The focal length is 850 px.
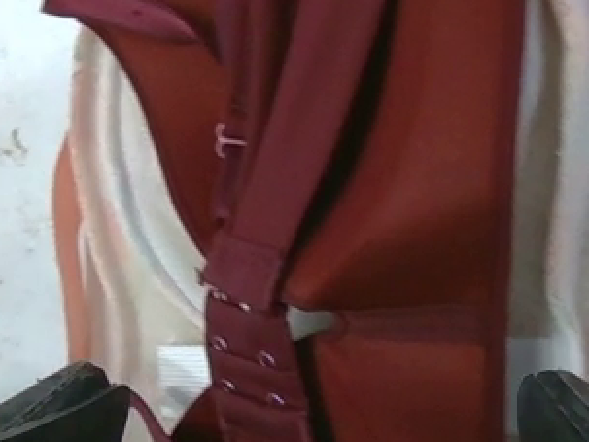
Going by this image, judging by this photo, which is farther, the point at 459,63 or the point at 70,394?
the point at 459,63

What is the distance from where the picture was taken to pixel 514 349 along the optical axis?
199mm

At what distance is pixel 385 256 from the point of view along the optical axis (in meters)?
0.181

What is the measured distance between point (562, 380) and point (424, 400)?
0.057m

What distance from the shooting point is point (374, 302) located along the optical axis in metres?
0.186

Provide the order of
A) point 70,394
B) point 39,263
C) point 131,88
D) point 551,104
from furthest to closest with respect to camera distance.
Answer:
point 39,263 > point 131,88 > point 551,104 > point 70,394

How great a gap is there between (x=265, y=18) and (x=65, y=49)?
15.0cm

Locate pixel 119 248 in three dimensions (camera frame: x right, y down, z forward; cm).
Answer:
(-5.7, 0.9, 28.2)

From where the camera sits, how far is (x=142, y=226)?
0.897 feet

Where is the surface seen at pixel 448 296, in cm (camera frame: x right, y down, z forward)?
(3.3, 1.6, 18.0)

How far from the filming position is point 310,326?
19.6 centimetres

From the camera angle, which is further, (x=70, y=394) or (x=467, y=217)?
(x=467, y=217)

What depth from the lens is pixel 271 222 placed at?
195mm

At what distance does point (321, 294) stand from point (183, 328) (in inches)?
3.69

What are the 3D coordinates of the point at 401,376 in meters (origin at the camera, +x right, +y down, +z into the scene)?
(0.024, 0.035, 0.186)

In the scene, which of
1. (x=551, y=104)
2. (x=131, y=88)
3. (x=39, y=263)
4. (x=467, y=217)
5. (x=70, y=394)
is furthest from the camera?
(x=39, y=263)

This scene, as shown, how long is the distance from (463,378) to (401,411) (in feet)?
0.055

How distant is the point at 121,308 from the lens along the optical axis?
0.285m

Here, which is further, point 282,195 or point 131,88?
point 131,88

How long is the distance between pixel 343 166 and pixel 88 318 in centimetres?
14.1

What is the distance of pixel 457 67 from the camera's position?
0.177 metres

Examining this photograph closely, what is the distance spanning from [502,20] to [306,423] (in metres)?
0.100

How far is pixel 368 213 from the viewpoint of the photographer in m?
0.182
